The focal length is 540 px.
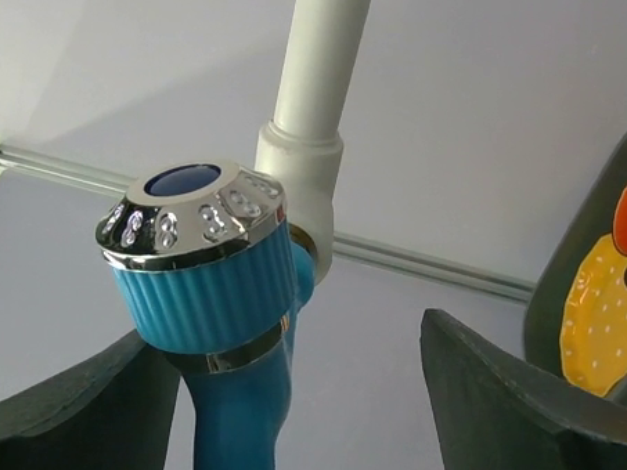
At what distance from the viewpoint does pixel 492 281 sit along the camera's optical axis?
2.807 feet

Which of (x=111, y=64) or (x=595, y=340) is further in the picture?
(x=111, y=64)

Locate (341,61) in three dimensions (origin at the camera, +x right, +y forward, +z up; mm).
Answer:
(10, 188, 60)

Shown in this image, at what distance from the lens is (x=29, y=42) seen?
2.315 ft

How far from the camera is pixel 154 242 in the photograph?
0.095 metres

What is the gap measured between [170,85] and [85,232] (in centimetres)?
29.6

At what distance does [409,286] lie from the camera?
0.859m

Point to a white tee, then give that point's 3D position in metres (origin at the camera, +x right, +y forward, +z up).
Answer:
(301, 167), at (-0.005, 0.201, 0.025)

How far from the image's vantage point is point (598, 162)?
0.648 m

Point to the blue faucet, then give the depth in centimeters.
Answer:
[211,285], 9.7 centimeters

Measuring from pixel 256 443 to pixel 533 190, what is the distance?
0.667m

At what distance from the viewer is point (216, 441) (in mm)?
113

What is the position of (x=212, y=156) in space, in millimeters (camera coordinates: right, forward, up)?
(-149, 799, 115)

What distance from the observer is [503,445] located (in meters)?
0.090

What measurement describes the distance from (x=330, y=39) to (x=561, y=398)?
0.454 feet

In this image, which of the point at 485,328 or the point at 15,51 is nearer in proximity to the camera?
the point at 15,51

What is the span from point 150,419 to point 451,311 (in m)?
0.774

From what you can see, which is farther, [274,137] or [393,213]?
[393,213]

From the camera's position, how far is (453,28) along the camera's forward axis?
557 mm
